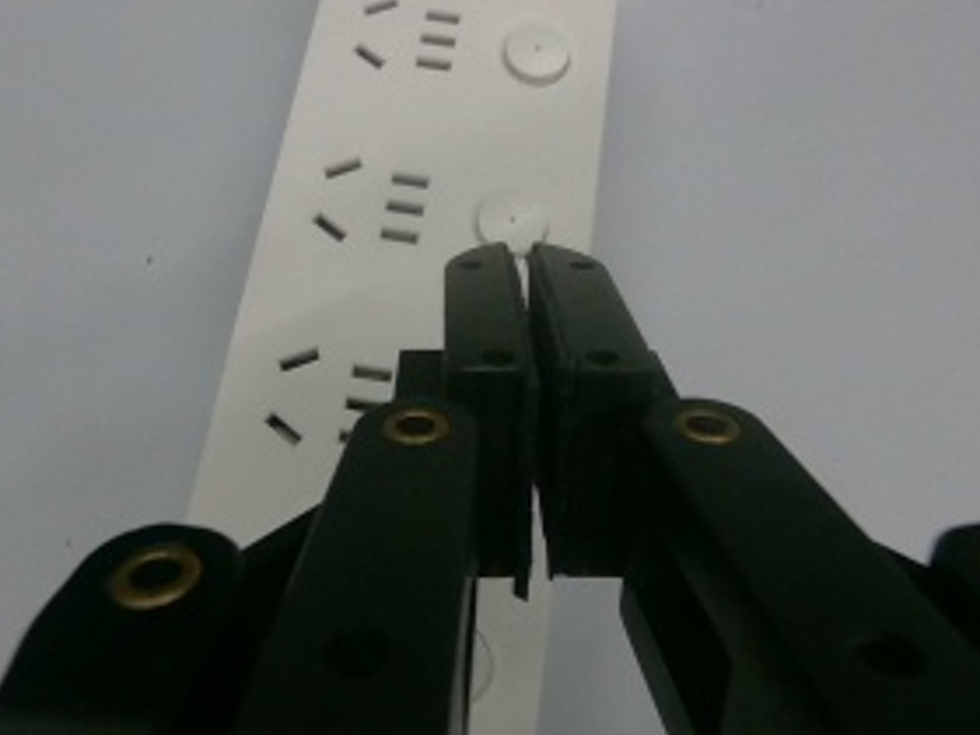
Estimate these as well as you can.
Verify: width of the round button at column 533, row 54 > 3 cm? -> no
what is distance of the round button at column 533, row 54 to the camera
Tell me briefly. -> 16.6 cm or so.
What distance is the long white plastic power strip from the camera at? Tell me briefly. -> About 16.3 cm.
